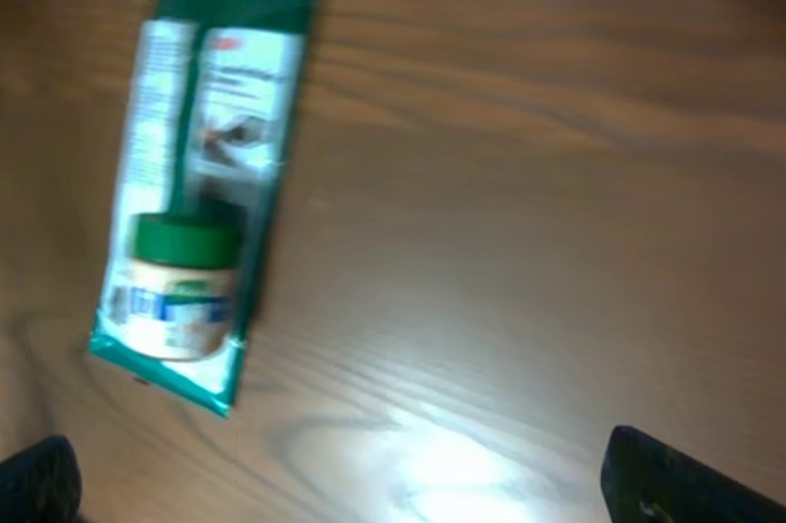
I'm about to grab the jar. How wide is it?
I'd put it at 6 cm.
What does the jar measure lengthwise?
Looks like 9 cm.
